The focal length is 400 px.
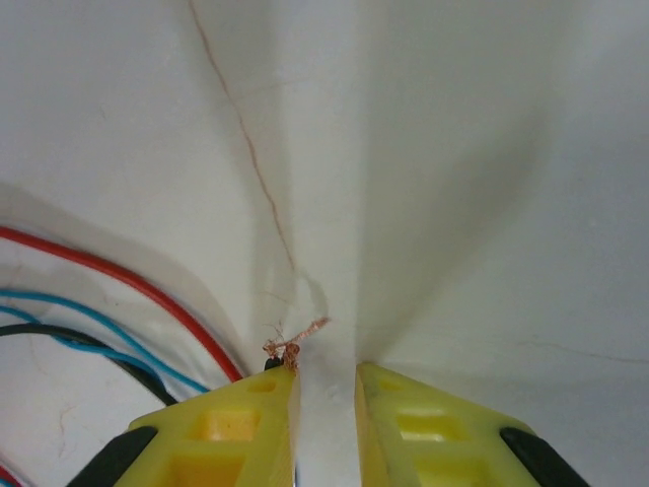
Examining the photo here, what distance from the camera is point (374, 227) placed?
0.075 metres

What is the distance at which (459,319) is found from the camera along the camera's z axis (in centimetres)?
7.8

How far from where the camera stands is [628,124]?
0.056 metres

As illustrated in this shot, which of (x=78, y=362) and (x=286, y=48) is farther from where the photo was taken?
(x=78, y=362)

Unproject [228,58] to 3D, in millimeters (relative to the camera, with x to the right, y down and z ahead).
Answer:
(-16, -32, 69)

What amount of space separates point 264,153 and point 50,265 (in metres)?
0.077

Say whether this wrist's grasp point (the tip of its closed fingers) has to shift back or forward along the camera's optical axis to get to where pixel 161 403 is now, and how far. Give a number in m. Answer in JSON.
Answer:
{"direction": "forward", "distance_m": 0.030}

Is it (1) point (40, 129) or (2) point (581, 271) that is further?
(1) point (40, 129)

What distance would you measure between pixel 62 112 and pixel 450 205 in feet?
0.270

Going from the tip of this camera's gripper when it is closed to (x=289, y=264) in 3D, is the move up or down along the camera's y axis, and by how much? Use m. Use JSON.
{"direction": "up", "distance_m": 0.029}

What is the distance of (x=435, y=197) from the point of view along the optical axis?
6.9cm

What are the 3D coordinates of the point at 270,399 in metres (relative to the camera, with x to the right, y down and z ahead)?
(-0.010, 0.029, 0.074)

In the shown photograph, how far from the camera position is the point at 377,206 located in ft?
0.239

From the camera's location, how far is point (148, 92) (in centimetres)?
7.6

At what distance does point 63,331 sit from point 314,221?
0.091 m

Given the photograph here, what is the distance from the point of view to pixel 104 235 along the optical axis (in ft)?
0.321

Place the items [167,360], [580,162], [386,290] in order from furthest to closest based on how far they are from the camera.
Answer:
[167,360]
[386,290]
[580,162]

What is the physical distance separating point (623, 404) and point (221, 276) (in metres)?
0.086

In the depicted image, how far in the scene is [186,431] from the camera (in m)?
0.064

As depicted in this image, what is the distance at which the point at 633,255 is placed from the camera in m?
0.063

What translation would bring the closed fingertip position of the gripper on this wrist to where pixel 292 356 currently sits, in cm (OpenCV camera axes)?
(-0.9, -0.6, 0.3)

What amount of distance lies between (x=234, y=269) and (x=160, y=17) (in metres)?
0.051

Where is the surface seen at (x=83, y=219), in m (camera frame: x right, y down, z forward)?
(-0.059, -0.006, 0.097)

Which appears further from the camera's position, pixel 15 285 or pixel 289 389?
pixel 15 285

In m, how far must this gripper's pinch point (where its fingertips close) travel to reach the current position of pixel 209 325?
0.033

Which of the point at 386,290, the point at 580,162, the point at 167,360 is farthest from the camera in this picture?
the point at 167,360

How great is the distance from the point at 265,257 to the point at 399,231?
2.9 centimetres
